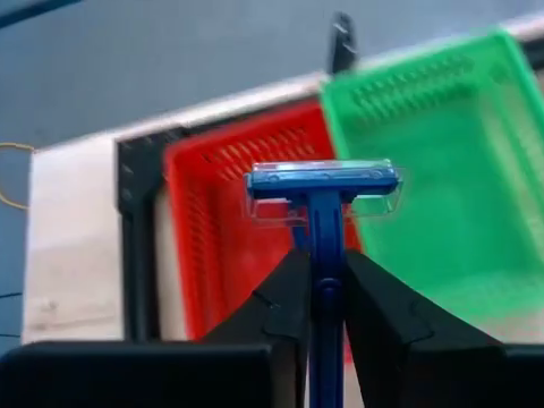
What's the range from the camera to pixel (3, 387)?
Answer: About 3.7 centimetres
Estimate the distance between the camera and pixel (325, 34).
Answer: About 128.1 centimetres
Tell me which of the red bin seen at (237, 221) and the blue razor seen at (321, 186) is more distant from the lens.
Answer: The red bin
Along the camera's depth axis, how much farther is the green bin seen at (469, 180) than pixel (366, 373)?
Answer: About 16.3 centimetres
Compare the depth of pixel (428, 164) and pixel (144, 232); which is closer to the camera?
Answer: Pixel (428, 164)
